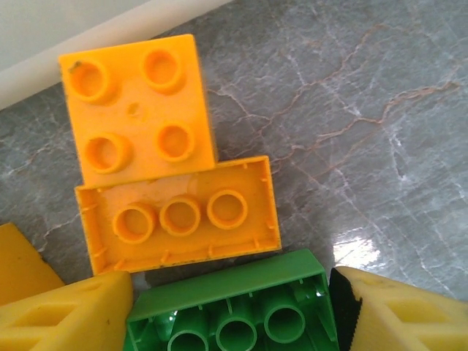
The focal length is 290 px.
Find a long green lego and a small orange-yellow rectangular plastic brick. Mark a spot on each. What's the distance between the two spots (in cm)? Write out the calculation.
Long green lego: pixel (267, 305), depth ≈ 8.7 cm
Small orange-yellow rectangular plastic brick: pixel (215, 213), depth ≈ 9.6 cm
Gap in the image plane ≈ 3.1 cm
Depth gap = 9.6 - 8.7 = 0.9 cm
Distance = √(gap in the image plane² + depth gap²) = √(3.1² + 0.9²) = 3.2 cm
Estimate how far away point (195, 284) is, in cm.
10.1
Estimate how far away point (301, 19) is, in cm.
10.1
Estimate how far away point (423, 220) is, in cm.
11.0
